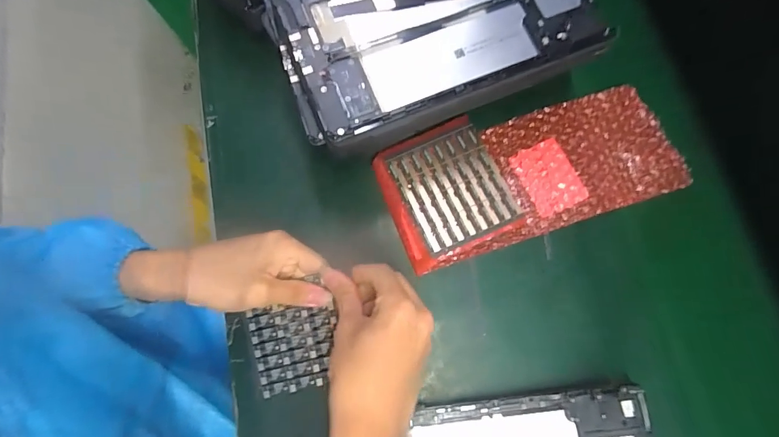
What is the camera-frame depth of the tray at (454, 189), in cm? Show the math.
Edge pixels: (430, 140), (479, 236)
Physical size across the view ≈ 10.2 cm
Size in pixels = √((479 − 430)² + (236 − 140)²) = 108 px
Focal length ≈ 420 px
Depth = focal length × physical size / size in pixels = 420 × 10.2 / 108 = 39.7 cm
